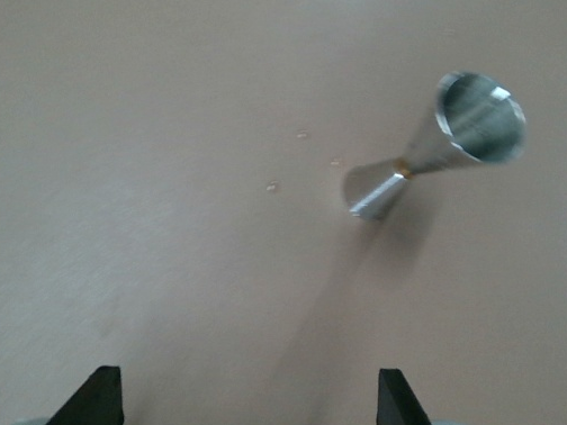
vertical error from the tool axis to the shiny metal jigger near (476, 125), wrist view = Up: 10 cm.
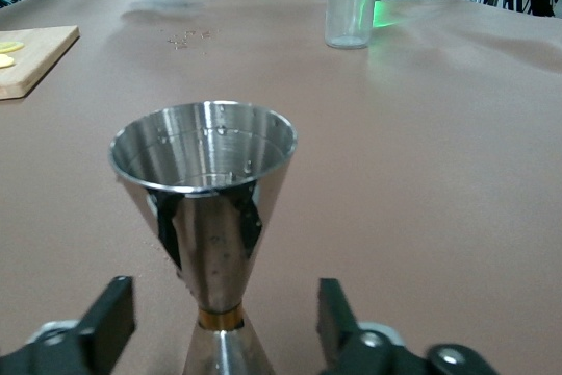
vertical error from the tool axis to the jigger near (201, 167), wrist view = Up: 6 cm.
